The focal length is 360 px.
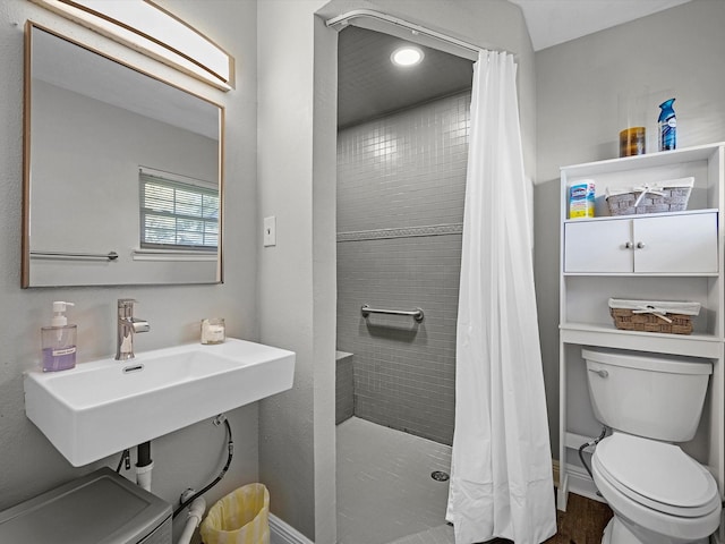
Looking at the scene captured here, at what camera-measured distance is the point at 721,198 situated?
1476 millimetres

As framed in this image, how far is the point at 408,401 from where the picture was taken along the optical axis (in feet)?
8.26

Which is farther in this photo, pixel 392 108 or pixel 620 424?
pixel 392 108

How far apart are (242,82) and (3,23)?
0.74 m

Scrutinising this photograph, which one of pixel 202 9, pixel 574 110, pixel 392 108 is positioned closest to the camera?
pixel 202 9

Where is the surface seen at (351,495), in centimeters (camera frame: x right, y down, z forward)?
(-6, 116, 185)

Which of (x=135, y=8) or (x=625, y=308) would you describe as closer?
(x=135, y=8)

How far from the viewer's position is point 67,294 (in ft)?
3.38

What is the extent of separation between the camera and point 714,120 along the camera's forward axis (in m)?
1.70

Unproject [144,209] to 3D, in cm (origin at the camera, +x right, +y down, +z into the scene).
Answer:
(-74, -21, 121)

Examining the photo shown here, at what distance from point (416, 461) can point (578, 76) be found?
243 centimetres

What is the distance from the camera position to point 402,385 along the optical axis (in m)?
2.54

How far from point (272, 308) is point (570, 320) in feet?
5.33

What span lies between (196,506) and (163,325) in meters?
0.64

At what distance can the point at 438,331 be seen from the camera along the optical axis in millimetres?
2383

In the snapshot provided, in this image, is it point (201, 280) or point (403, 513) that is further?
point (403, 513)

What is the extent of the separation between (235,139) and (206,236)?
429mm

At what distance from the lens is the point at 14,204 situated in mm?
945

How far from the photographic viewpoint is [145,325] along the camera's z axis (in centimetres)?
108

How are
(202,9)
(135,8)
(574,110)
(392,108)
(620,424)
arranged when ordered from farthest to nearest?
(392,108) > (574,110) > (620,424) > (202,9) > (135,8)

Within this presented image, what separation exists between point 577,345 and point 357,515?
1452mm

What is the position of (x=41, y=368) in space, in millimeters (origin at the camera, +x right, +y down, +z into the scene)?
(-879, 265, 978)

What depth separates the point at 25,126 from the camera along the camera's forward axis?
0.95 meters
